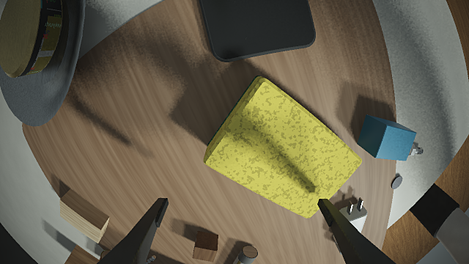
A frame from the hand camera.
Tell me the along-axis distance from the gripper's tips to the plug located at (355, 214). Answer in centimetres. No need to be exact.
2 cm
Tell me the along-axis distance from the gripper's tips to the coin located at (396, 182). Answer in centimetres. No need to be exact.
3 cm
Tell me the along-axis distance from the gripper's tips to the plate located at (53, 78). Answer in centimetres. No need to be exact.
3 cm
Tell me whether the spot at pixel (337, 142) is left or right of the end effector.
Right
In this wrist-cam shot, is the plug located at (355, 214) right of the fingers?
Yes
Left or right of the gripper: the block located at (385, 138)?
Right
